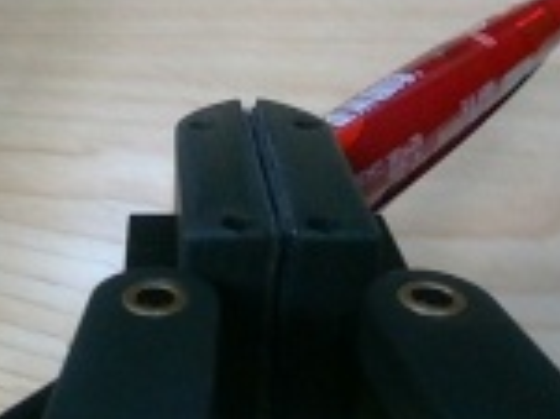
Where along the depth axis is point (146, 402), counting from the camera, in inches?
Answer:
Point (146, 402) sits 2.4 inches from the camera.
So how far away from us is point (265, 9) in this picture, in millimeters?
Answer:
The distance from the camera to point (265, 9) is 259 millimeters.
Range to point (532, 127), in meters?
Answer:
Point (532, 127) has a depth from the camera of 0.224 meters.
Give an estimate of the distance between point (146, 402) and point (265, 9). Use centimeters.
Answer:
As the crow flies, point (146, 402) to point (265, 9) is 21.3 centimeters.
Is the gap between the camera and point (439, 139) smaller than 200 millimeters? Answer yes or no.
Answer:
yes
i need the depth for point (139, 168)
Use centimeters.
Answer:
From the lens, point (139, 168) is about 23.4 centimeters away.
